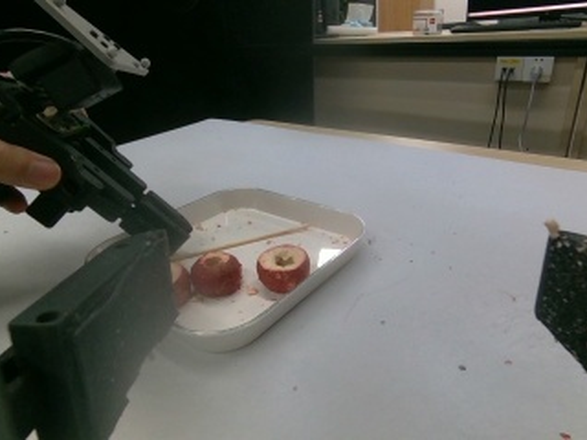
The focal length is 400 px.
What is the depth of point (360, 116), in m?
1.705
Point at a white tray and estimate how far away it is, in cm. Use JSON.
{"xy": [235, 215], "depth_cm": 34.0}
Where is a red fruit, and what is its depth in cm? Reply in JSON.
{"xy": [283, 261], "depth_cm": 24.5}
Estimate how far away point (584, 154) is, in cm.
130.8
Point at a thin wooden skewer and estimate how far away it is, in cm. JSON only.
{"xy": [276, 233], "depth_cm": 30.5}
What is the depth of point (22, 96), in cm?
21.8
